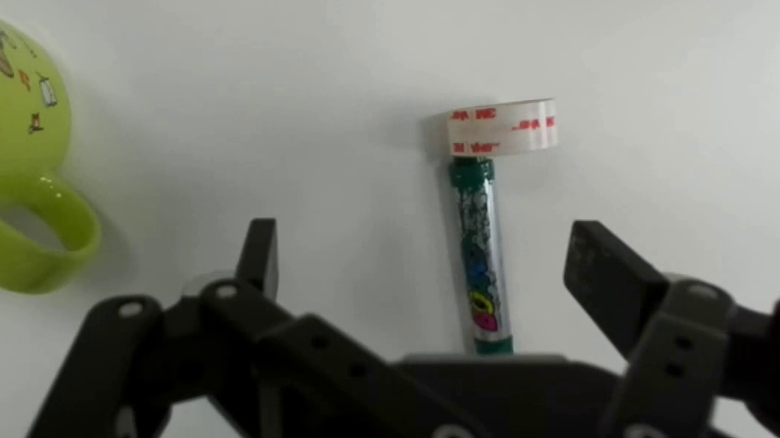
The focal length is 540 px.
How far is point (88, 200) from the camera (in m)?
0.23
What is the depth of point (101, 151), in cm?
22.8
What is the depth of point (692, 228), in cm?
26.6
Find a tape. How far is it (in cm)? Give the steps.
Position in the image: (502, 129)
Opposite edges: (449, 135), (556, 123)
Span in the image = √((556 − 449)² + (135 − 123)²) = 108 px
True span ≈ 4.1 cm
Depth = focal length × true span ÷ span in the image = 540 × 4.1 ÷ 108 = 20.5 cm
